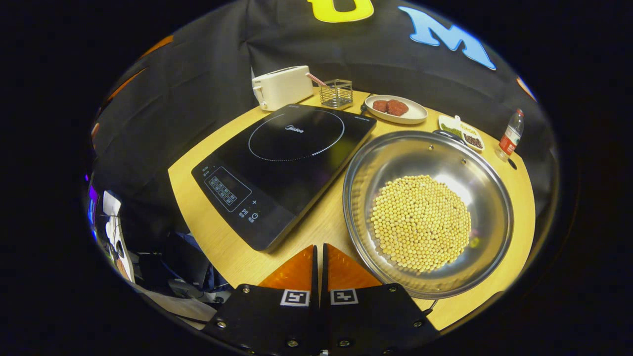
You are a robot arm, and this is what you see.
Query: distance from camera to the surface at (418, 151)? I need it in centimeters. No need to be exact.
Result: 24
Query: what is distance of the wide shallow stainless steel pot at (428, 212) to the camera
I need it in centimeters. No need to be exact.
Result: 20
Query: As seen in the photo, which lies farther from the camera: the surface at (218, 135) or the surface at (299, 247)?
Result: surface at (218, 135)
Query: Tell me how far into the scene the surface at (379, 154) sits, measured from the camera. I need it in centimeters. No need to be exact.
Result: 22
